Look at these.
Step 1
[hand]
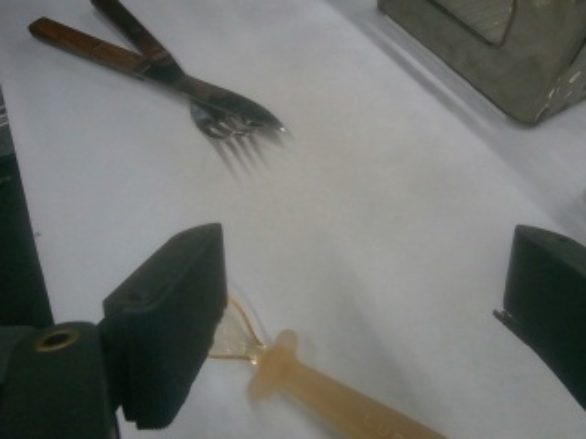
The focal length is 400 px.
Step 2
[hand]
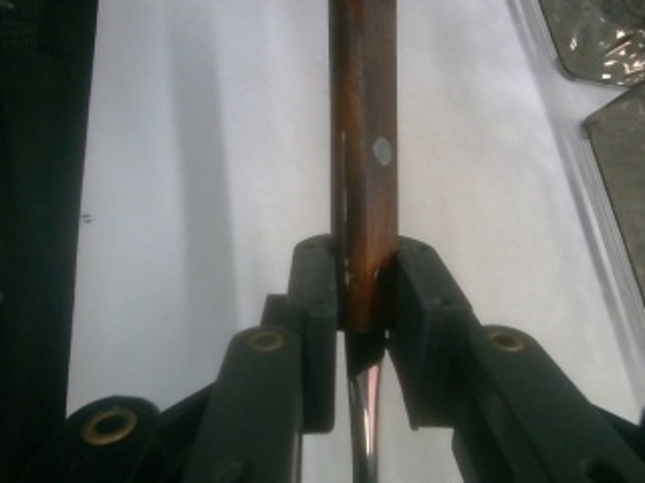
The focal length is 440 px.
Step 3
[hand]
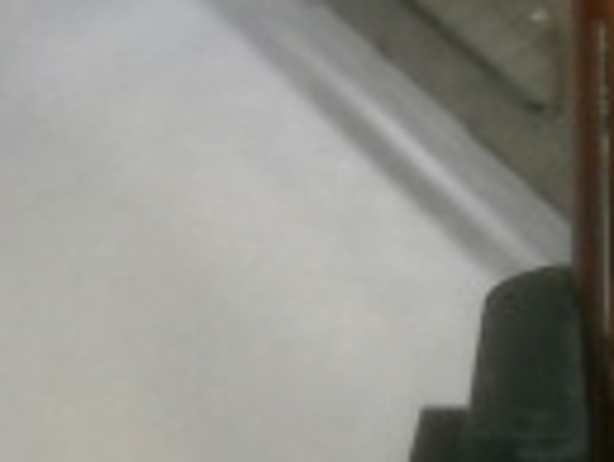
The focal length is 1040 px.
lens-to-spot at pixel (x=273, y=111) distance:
28.3 centimetres
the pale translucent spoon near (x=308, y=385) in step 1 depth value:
15.2 centimetres
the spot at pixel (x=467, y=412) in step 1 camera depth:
14.3 centimetres
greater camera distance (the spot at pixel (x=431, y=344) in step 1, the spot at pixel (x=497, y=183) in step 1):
the spot at pixel (x=497, y=183) in step 1
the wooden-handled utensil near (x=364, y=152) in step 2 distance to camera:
8.0 centimetres
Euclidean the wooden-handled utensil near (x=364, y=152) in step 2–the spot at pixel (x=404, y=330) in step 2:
3.3 centimetres
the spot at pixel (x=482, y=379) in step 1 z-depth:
14.8 centimetres
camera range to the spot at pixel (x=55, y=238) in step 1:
20.1 centimetres
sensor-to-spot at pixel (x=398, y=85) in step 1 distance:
24.0 centimetres
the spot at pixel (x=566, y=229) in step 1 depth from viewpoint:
17.8 centimetres
